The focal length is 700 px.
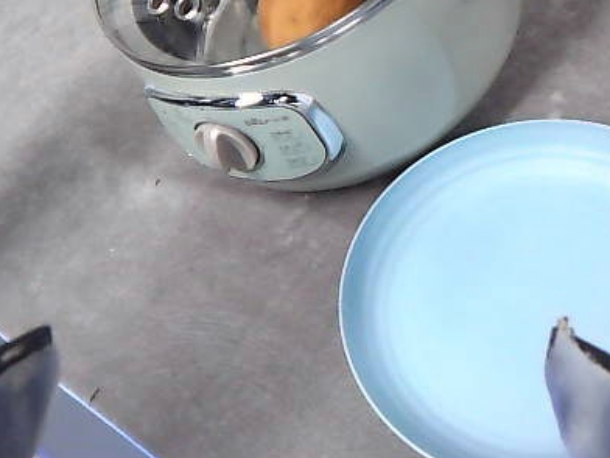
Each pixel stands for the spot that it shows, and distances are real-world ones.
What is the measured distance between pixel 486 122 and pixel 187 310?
22.7 centimetres

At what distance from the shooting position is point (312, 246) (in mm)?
446

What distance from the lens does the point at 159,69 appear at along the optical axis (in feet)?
1.233

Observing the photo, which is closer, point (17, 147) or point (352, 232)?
point (352, 232)

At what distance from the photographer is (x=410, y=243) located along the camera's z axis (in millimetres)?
412

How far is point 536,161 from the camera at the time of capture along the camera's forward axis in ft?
1.316

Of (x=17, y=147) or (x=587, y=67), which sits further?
(x=17, y=147)

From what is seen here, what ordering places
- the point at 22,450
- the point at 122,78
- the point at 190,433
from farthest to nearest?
the point at 122,78
the point at 190,433
the point at 22,450

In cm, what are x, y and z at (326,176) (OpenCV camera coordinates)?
(1.2, -3.1, 41.1)

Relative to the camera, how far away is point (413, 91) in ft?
1.220

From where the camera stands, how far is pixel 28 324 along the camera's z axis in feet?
1.667

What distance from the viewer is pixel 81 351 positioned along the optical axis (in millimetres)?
479

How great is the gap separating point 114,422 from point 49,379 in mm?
339

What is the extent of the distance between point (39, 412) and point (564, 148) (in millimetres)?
342

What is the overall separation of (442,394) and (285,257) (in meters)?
0.135

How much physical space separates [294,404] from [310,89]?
17.8cm

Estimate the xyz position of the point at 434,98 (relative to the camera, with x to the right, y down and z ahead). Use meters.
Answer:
(0.072, -0.072, 0.384)

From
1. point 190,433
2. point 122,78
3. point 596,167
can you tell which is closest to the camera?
point 596,167

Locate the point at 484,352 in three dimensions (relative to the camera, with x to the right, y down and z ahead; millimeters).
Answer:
(94, 65, 370)

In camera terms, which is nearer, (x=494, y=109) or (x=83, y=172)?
(x=494, y=109)

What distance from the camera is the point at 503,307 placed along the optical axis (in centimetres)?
37.7

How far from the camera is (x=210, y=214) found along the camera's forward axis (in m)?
0.490
